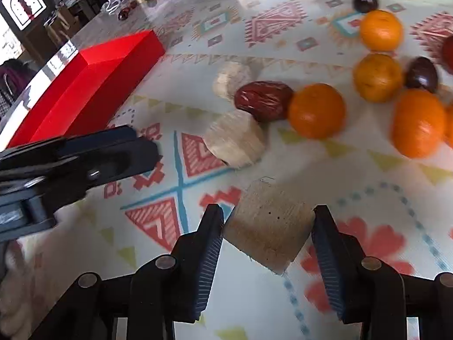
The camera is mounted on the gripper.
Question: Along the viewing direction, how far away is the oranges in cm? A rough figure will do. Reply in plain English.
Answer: That's 15 centimeters.

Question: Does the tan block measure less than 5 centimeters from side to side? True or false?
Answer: True.

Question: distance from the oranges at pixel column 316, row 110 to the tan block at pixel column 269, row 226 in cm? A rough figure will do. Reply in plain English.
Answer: About 7 centimeters.

